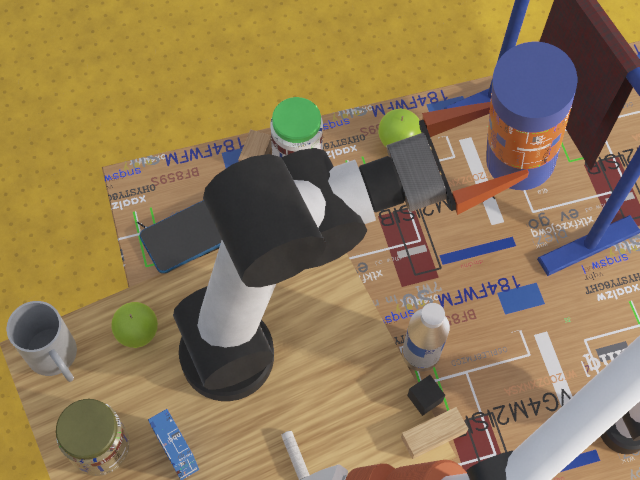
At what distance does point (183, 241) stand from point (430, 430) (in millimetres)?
451

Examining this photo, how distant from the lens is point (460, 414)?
143.1 cm

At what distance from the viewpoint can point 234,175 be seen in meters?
1.123

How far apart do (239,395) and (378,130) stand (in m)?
0.461

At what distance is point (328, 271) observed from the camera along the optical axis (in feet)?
5.058

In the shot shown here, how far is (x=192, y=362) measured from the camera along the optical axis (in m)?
1.445

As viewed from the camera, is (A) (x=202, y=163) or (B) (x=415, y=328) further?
(A) (x=202, y=163)

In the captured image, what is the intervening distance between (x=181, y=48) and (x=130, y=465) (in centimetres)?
149.6

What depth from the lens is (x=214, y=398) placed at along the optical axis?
1447mm

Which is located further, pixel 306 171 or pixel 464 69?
pixel 464 69

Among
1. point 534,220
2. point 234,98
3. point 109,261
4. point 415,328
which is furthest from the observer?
point 234,98

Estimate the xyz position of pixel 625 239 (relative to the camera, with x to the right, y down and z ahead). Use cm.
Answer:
(45.4, -0.1, 156.7)

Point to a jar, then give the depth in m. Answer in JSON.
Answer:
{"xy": [92, 437], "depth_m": 1.334}

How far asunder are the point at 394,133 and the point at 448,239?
0.178 metres

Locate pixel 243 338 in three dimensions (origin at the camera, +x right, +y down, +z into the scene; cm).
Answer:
(-9.7, 12.4, 133.2)

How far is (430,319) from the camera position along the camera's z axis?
1.344m

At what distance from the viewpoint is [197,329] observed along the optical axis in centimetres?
136.3

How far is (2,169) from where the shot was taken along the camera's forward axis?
253.4 centimetres
